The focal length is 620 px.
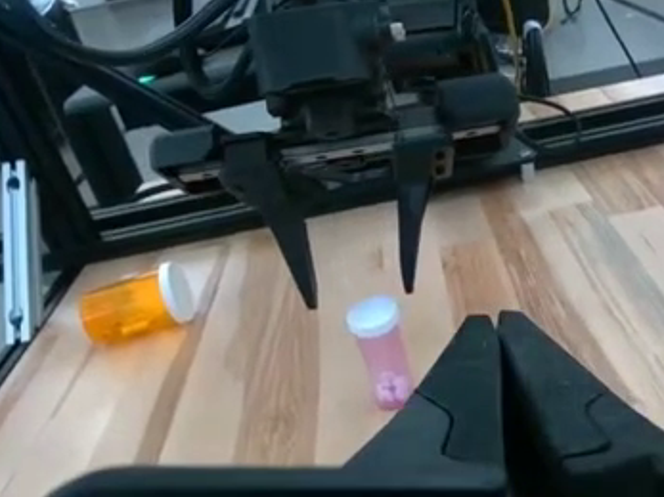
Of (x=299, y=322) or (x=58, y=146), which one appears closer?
(x=299, y=322)

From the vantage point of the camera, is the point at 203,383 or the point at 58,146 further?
the point at 58,146

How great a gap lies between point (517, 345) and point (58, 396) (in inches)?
16.44

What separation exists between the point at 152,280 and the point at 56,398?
0.10 m

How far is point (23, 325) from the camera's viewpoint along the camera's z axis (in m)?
0.52

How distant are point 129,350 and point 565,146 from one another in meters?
0.40

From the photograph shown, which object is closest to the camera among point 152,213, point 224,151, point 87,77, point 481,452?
point 481,452

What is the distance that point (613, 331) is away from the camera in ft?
1.13

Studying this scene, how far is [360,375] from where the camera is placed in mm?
378

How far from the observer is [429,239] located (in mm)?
488

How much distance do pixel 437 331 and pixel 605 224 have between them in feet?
0.53

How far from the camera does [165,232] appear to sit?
0.59 m

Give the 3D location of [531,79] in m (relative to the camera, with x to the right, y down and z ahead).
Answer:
(0.423, -0.361, 1.267)

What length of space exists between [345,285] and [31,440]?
0.718 feet

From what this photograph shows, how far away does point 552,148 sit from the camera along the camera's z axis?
1.764 ft

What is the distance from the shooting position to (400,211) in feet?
1.02

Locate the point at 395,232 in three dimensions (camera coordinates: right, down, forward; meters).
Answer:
(0.054, -0.014, 0.515)

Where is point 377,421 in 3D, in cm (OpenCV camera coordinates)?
(2.6, 9.5, 34.2)

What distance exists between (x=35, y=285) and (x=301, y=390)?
272 millimetres

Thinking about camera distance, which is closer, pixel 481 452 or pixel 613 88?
pixel 481 452

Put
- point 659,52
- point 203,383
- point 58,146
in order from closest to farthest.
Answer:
point 203,383 < point 58,146 < point 659,52

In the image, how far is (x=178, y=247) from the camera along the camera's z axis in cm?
59.3

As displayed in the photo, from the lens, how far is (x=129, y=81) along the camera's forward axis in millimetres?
527
